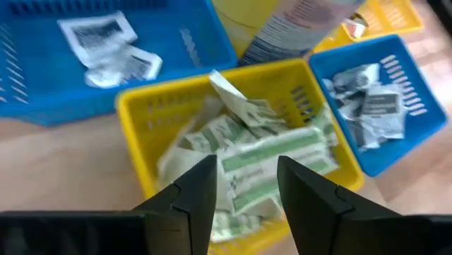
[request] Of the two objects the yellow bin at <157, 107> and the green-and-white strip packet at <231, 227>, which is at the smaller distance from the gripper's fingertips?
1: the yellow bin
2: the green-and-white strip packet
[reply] 2
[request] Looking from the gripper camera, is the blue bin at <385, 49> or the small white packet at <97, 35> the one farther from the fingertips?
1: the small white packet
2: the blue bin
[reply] 2
